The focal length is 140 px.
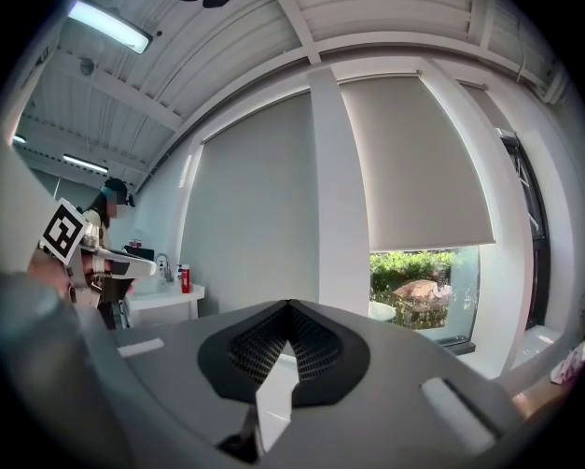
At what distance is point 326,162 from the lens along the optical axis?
633mm

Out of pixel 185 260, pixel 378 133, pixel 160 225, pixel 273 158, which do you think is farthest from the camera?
pixel 160 225

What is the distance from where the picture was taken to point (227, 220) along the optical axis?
3.492ft

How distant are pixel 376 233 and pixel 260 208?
72.5cm

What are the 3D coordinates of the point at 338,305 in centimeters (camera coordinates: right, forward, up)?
(18.5, 52.3, -28.5)

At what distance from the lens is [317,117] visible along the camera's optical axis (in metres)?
0.697

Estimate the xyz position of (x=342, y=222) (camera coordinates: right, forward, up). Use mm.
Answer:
(209, 564, 48)

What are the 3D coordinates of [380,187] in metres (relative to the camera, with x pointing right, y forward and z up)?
(0.469, 0.662, 0.249)

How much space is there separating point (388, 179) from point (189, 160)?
6.696 ft

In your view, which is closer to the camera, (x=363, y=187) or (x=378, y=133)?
(x=363, y=187)

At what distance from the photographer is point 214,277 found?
40.90 inches

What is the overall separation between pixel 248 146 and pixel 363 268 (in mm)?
1298

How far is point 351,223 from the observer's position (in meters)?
0.550

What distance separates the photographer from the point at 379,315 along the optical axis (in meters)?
0.754

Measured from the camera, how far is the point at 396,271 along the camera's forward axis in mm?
750

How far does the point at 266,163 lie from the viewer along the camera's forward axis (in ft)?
3.253

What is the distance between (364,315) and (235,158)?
1470mm

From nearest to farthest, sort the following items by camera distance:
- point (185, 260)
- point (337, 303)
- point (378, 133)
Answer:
point (337, 303), point (378, 133), point (185, 260)

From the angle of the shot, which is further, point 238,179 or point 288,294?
point 238,179

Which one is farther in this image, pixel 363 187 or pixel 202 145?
pixel 202 145

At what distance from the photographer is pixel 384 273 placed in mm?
778

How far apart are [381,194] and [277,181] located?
647 millimetres

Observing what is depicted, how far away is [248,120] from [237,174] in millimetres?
708
